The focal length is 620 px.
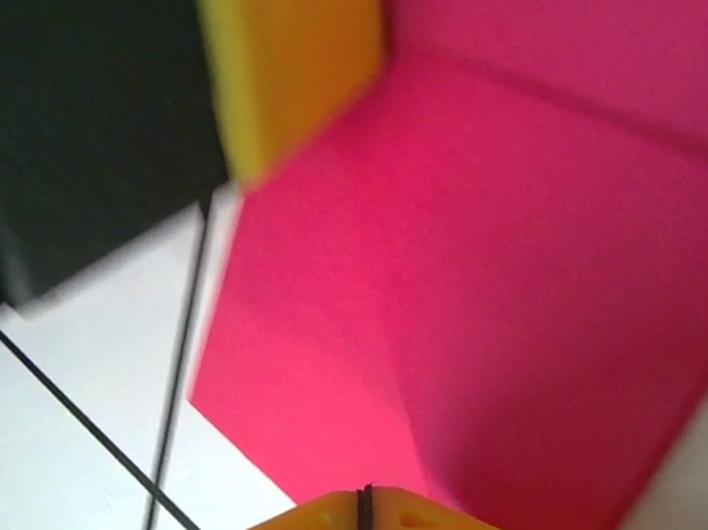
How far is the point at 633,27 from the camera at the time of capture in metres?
0.085

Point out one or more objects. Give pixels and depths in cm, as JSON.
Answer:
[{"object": "paper", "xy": [526, 273], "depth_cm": 9.7}]

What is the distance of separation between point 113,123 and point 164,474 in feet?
0.377

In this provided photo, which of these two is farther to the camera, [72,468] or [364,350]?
[72,468]

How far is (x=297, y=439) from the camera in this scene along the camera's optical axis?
0.429 feet

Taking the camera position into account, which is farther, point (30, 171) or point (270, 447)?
point (270, 447)

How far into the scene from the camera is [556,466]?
0.096m

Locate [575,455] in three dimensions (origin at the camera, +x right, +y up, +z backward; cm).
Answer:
(3.4, -2.9, -9.4)

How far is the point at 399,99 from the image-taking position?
109 mm

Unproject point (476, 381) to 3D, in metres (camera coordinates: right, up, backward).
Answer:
(0.021, -0.020, -0.103)

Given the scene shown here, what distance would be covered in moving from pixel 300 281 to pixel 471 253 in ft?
0.128

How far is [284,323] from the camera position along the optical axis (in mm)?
130

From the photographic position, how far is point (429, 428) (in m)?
0.110

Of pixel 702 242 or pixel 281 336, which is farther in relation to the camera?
pixel 281 336

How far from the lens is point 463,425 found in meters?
0.105

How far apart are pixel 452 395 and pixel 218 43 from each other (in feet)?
0.219

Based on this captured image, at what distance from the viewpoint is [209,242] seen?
0.143m

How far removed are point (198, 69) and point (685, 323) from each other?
7.2 centimetres
